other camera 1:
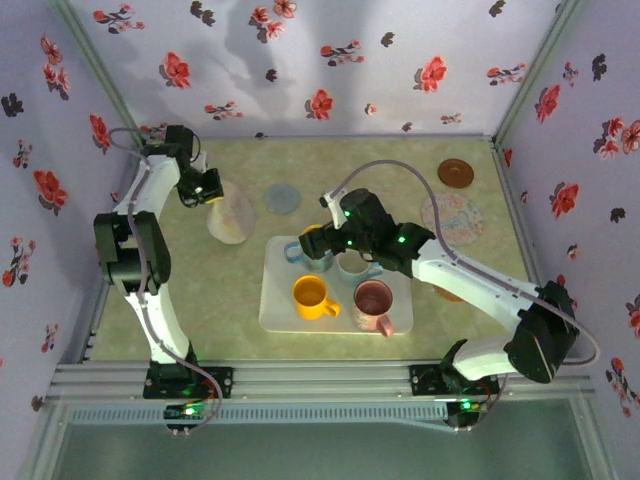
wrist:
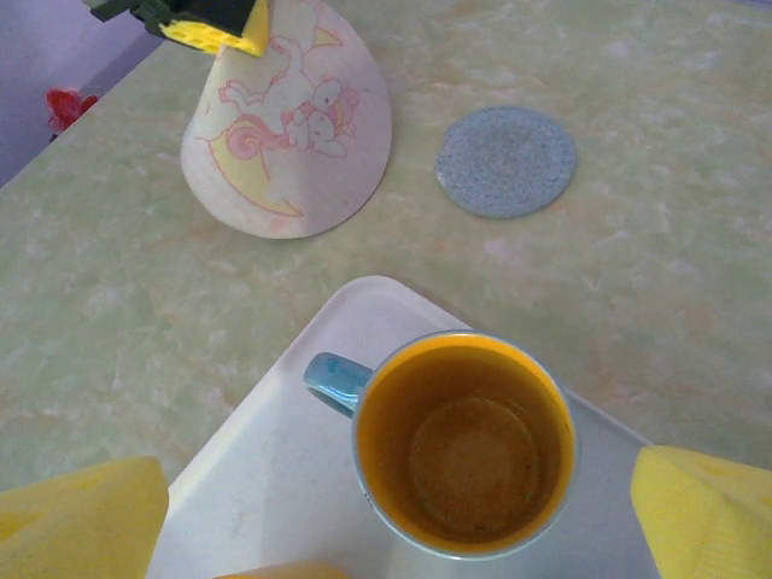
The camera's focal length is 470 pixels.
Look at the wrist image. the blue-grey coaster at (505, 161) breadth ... 0.105 m
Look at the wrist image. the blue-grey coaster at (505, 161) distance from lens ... 0.365 m
